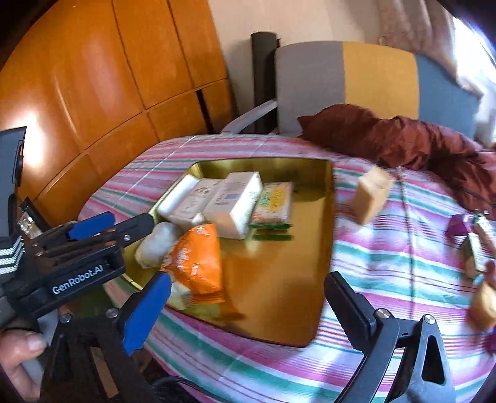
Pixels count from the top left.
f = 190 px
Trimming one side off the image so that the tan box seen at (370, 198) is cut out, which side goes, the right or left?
Right.
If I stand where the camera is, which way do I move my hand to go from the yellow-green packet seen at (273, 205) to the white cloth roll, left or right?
Left.
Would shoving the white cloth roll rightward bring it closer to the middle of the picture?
Yes.
